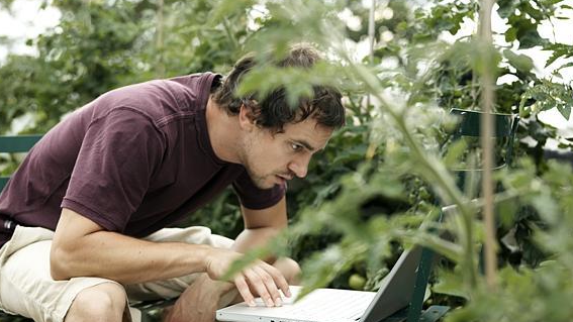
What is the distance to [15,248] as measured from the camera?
7.01ft

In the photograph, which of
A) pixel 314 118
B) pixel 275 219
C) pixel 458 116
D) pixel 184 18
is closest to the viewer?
pixel 458 116

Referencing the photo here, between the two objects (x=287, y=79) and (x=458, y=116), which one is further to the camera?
(x=458, y=116)

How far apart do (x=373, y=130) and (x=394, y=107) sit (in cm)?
157

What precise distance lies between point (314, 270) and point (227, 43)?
2.50 meters

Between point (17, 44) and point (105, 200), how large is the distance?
274 centimetres

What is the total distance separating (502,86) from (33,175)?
1.32 m

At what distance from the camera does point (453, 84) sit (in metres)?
2.47

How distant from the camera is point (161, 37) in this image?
3.72 m

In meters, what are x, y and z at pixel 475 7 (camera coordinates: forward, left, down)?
(2.31, -0.53, -0.43)

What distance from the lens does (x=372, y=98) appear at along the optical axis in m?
2.97

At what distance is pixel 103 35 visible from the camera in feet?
12.3

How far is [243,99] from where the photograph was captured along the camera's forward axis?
202 cm

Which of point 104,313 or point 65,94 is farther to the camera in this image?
point 65,94

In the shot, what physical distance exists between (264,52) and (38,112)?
3.26 meters

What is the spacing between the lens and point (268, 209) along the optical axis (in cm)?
243

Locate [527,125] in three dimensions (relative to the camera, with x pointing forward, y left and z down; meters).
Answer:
(2.43, -0.71, -0.10)

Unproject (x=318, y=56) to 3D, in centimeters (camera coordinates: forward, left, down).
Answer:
(213, -8, -27)

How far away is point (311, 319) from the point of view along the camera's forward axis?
1.62 m

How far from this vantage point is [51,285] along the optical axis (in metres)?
1.93

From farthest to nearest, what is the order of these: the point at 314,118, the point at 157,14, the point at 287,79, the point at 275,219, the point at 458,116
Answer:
1. the point at 157,14
2. the point at 275,219
3. the point at 314,118
4. the point at 458,116
5. the point at 287,79

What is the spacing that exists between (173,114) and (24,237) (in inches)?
19.6

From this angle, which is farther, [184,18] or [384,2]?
[384,2]
